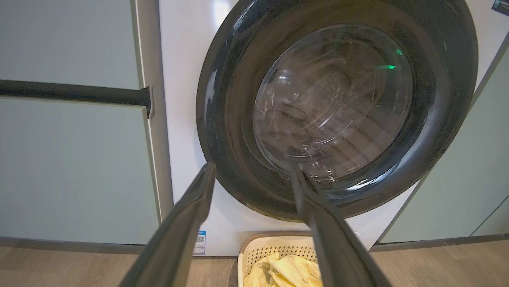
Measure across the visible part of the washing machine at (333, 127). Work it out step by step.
True span ≈ 52.4 cm
Opposite edges: (168, 127), (459, 127)
Span in pixels = 459 - 168 = 291 px
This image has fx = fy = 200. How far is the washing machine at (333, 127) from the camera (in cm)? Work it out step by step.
Distance = focal length * true span / span in pixels = 200 * 52.4 / 291 = 36.0 cm
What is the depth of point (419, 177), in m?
0.381
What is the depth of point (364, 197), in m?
0.412
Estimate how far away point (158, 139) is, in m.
0.374
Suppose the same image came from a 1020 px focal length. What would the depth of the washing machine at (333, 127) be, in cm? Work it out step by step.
Distance = focal length * true span / span in pixels = 1020 * 52.4 / 291 = 183.7 cm
